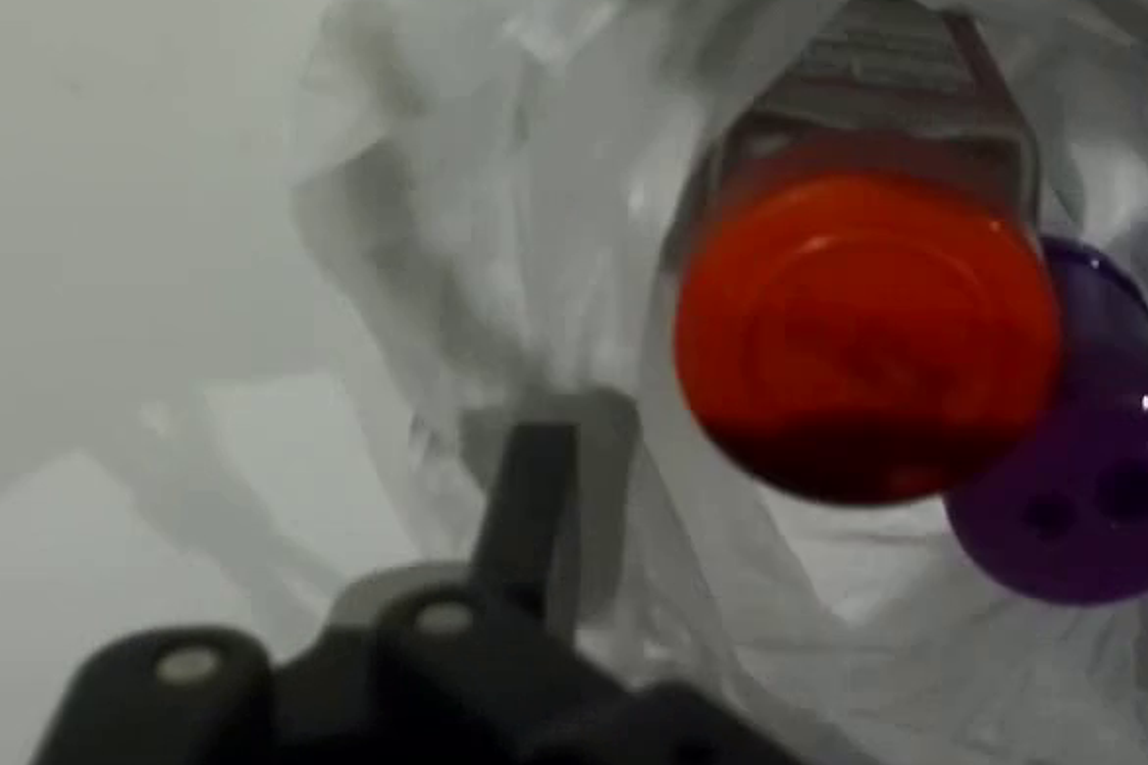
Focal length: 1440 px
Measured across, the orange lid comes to 4.4 centimeters.
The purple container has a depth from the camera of 23.0 centimeters.
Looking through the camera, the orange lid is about 16.3 centimeters away.
